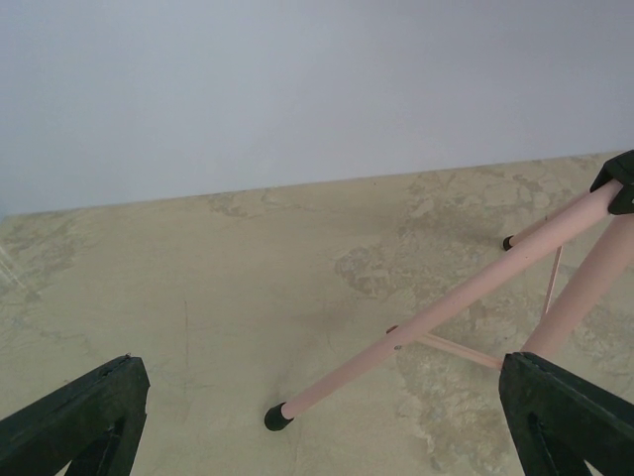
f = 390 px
**From the wrist camera view, how far is the pink stand located at (610, 255) from the fingertips? Roughly is fine.**
20 cm

